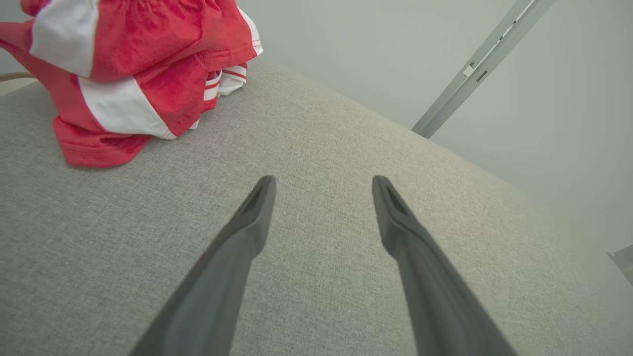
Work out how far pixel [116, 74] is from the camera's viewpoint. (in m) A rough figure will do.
roughly 0.16 meters
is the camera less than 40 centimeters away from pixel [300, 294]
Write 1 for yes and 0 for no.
1
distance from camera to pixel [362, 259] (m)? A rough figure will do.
roughly 0.22 meters
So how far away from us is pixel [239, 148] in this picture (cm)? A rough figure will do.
roughly 25 centimeters
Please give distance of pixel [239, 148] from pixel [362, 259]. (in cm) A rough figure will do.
roughly 16 centimeters
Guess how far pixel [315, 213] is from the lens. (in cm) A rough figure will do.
roughly 23 centimeters
